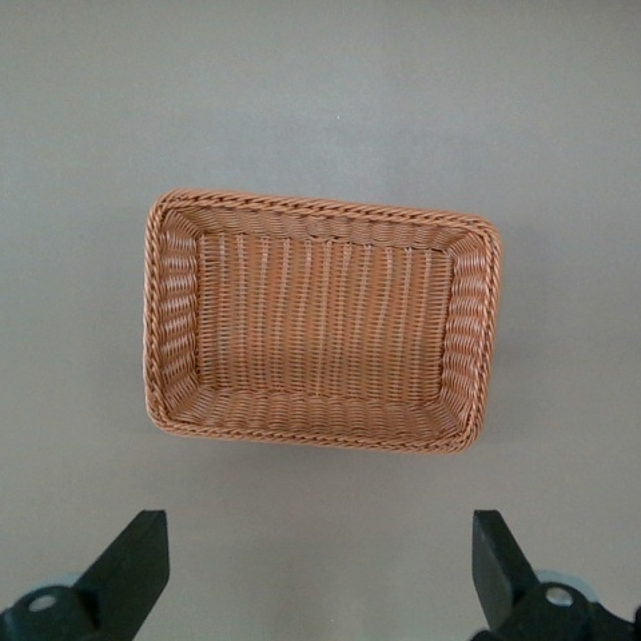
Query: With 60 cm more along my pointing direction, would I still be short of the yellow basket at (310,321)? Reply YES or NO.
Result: NO
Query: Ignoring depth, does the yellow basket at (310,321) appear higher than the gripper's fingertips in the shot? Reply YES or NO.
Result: YES
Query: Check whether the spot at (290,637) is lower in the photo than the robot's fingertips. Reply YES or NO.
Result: YES
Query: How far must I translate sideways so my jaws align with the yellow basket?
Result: left 3.8 cm
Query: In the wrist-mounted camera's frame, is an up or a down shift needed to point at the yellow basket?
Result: up
